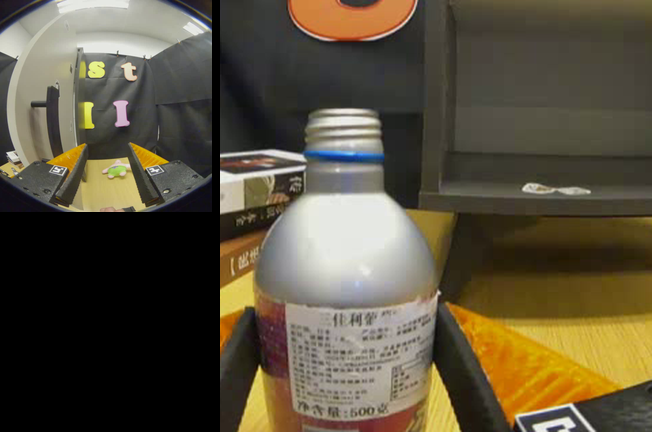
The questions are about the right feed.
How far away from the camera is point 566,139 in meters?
0.565

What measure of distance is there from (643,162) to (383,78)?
464 mm

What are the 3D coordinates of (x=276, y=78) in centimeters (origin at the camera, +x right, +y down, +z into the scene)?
(-30.5, -29.5, 75.0)

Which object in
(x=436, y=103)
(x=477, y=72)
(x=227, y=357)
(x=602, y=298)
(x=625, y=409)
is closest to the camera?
(x=625, y=409)

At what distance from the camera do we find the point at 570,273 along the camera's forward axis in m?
0.489

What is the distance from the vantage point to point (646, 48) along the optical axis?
0.505m

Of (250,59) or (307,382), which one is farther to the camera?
(250,59)

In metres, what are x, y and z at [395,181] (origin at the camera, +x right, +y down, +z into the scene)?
(-0.072, -0.071, 0.782)

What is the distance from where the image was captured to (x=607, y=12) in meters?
0.358

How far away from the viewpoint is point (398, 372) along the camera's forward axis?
0.399 feet

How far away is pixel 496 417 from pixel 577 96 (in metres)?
0.532

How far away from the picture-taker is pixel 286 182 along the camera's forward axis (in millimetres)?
461

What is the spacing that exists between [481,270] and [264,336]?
395 millimetres

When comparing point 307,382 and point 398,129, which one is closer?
point 307,382

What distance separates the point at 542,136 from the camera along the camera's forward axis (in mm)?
566

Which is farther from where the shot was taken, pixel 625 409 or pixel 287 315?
pixel 287 315

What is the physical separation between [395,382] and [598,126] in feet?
1.720

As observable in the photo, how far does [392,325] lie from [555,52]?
51.2cm

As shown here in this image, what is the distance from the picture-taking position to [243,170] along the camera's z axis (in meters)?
0.444

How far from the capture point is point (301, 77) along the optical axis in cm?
74.2

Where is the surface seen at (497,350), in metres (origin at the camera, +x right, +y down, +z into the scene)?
(0.019, 0.046, 0.124)

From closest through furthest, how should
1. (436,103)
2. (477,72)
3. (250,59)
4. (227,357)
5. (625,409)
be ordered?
(625,409)
(227,357)
(436,103)
(477,72)
(250,59)

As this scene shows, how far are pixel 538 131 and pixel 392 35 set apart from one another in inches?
13.56
